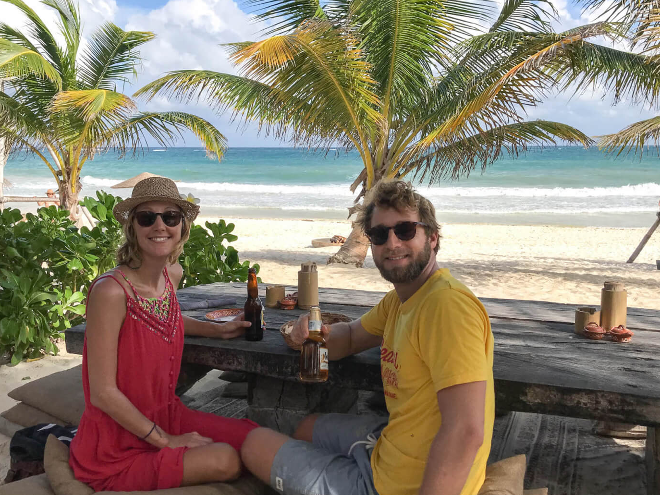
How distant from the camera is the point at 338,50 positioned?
7.52 meters

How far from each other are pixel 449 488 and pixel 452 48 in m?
8.09

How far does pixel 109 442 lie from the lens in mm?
2185

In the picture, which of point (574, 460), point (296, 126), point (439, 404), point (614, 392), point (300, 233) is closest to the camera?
point (439, 404)

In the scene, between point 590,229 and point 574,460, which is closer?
point 574,460

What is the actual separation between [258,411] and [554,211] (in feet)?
71.5

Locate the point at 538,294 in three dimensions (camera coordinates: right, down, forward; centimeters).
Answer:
(278, 63, 799)

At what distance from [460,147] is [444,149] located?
0.25 meters

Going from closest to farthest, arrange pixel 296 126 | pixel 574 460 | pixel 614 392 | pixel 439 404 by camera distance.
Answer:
pixel 439 404 < pixel 614 392 < pixel 574 460 < pixel 296 126

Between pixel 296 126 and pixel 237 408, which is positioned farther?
pixel 296 126

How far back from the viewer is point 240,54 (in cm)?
647

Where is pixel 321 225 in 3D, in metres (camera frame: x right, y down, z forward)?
(-0.27, -0.68, 18.18)

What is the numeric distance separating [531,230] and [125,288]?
53.3ft

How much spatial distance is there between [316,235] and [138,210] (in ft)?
44.5

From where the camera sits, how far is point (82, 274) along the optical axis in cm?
470

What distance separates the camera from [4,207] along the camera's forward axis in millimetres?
13483

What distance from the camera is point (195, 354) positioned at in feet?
8.57

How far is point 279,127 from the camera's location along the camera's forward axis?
365 inches

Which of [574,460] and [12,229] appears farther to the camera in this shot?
[12,229]

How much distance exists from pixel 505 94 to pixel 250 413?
5.96m

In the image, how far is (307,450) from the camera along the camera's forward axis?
2.16 m

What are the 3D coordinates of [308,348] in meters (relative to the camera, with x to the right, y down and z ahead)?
(-0.08, 0.39, 2.32)

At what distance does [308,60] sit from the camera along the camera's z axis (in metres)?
7.54
